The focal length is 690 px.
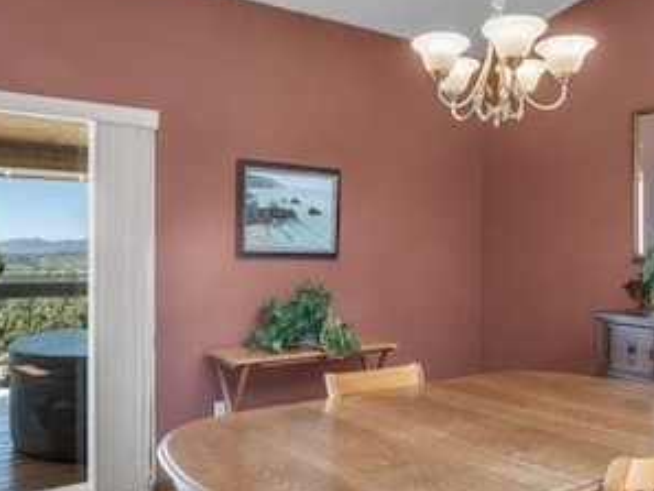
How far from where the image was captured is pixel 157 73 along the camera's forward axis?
3.69 metres

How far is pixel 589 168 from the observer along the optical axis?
430 centimetres

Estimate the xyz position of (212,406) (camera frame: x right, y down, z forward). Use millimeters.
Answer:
(-647, 909, 3872)

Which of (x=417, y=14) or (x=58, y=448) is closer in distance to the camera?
(x=58, y=448)

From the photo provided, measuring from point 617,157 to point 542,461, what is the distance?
2.87 metres

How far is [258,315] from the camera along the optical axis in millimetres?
4024

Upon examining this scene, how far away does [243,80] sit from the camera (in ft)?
13.1

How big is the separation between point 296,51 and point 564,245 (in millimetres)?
2084

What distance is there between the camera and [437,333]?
481cm

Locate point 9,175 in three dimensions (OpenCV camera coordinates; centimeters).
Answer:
(-155, -34, 337)

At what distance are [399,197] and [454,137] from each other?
2.18 feet

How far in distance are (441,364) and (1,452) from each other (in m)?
2.82

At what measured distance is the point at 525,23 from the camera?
87.0 inches

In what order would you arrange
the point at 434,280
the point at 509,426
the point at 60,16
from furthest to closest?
the point at 434,280, the point at 60,16, the point at 509,426

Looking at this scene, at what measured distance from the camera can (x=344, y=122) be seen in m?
4.40

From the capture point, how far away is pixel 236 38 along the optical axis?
3.95 metres

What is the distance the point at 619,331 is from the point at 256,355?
6.22ft

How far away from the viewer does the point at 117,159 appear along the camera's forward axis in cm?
351

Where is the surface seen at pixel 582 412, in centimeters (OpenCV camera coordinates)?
(83, 55, 224)

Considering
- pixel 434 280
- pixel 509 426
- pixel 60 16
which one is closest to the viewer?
pixel 509 426

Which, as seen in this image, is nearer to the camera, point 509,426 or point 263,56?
point 509,426

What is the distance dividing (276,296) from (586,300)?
1931 mm
